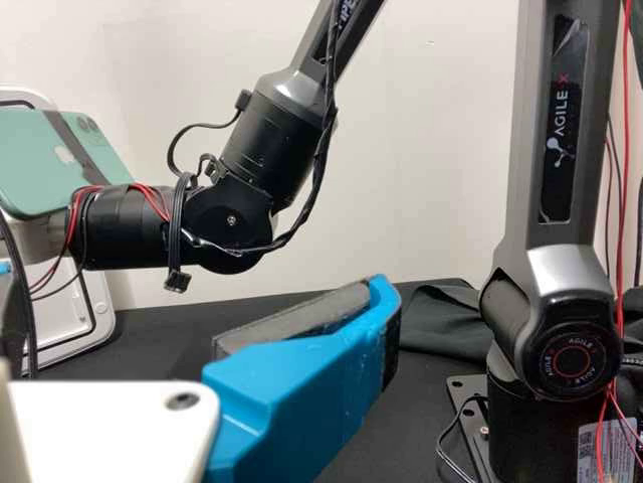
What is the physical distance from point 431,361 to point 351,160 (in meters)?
0.329

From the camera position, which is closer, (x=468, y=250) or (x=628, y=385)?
(x=628, y=385)

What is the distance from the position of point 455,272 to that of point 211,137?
0.446 metres

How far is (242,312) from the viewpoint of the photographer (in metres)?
0.703

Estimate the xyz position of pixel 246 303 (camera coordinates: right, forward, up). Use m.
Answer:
(-0.119, 0.735, -0.099)

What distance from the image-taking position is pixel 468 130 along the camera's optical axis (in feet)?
2.236

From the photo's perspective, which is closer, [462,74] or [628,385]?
[628,385]

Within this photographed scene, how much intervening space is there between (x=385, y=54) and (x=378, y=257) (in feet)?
1.002

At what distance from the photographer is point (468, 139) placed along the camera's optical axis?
2.247ft

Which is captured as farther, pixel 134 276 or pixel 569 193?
pixel 134 276

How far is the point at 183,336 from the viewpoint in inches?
25.62

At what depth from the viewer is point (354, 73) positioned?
660 mm

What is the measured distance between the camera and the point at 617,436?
0.293 meters

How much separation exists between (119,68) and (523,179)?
61.2cm

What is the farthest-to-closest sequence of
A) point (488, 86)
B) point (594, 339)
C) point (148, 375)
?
point (488, 86)
point (148, 375)
point (594, 339)

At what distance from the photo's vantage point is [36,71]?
662 mm

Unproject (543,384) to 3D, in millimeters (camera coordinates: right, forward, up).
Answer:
(130, 265, -83)

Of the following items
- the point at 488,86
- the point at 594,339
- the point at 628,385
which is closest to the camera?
the point at 594,339

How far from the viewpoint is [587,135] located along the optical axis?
0.819 feet

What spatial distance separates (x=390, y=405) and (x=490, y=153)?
429mm

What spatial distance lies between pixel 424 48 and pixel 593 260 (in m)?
0.482

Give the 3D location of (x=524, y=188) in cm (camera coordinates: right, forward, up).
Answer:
(12.1, 26.8, 3.2)

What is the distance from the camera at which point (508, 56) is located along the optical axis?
2.152 ft
